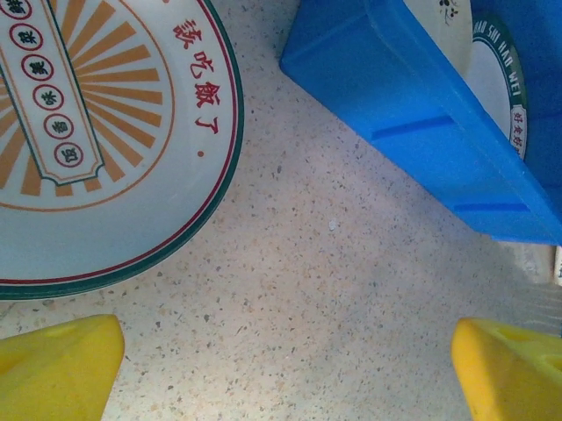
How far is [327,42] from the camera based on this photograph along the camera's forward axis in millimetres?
189

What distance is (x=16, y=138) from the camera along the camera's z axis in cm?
14.0

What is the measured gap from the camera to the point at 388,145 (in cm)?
27.8

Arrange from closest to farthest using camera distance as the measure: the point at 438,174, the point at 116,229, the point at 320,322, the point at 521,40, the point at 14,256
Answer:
the point at 14,256 → the point at 116,229 → the point at 320,322 → the point at 438,174 → the point at 521,40

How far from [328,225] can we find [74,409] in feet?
0.671

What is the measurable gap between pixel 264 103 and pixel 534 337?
0.192 metres

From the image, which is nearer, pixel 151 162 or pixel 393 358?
pixel 151 162

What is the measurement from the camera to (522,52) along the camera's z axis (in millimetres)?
398

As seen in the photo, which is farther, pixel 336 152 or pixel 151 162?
pixel 336 152

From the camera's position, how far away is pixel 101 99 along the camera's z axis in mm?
160

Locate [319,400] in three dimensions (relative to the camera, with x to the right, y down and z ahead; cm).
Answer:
(2.8, 14.0, 25.0)

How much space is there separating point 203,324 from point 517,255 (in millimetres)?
502

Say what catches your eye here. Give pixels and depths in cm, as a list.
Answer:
- countertop (334, 289): 26.1 cm

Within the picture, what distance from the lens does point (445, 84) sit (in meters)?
0.181

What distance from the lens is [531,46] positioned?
0.389m

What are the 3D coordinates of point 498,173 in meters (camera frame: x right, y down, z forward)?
(0.162, -0.028, 0.253)

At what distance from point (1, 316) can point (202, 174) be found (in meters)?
0.107

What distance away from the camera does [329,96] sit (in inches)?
9.52
